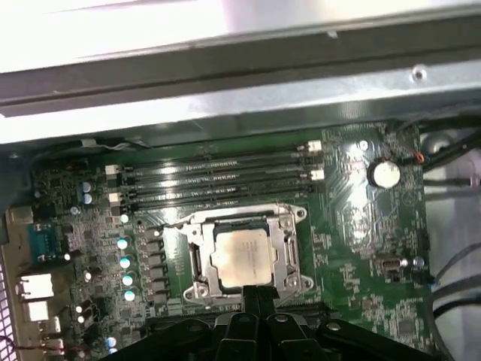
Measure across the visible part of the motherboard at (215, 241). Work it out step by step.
Real size ≈ 30.9 cm
Opposite edges: (30, 246), (426, 236)
Size in pixels = sqrt((426 - 30)^2 + (246 - 236)^2) = 396 px
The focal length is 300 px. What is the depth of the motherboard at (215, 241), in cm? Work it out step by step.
Distance = focal length * real size / size in pixels = 300 * 30.9 / 396 = 23.4 cm
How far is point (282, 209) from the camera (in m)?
0.231
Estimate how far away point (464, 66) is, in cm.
7.8
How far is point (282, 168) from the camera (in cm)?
22.9
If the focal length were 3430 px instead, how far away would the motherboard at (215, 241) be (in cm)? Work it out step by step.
Distance = focal length * real size / size in pixels = 3430 * 30.9 / 396 = 267.6 cm
